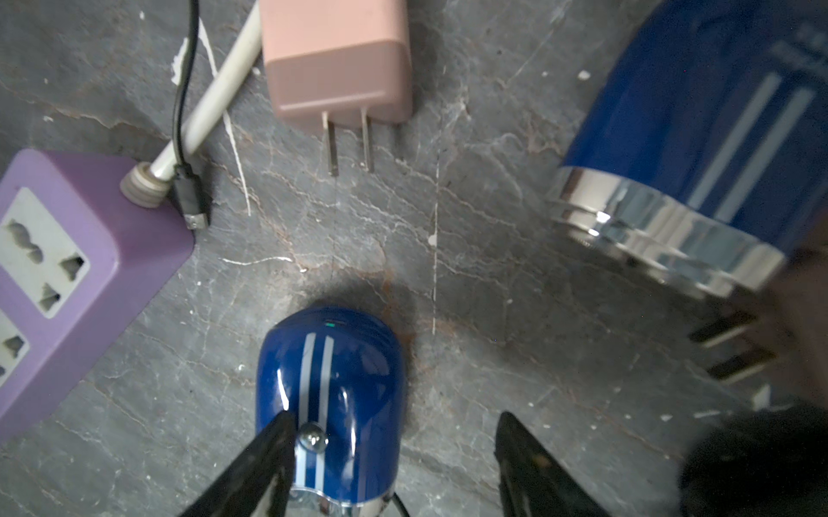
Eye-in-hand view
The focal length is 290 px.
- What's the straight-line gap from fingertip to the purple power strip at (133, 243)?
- Approximately 11.0 cm
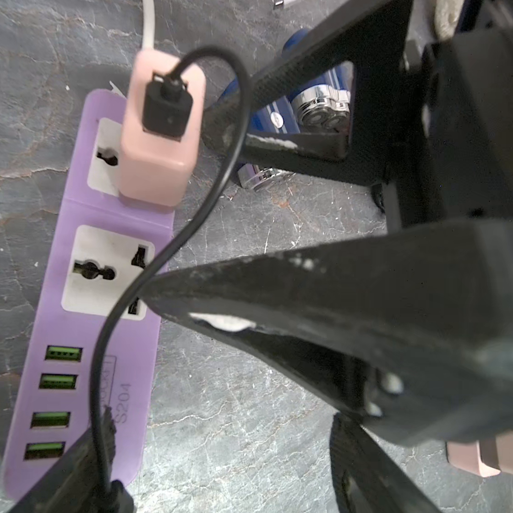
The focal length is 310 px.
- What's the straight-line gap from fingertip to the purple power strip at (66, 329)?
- Approximately 8.2 cm
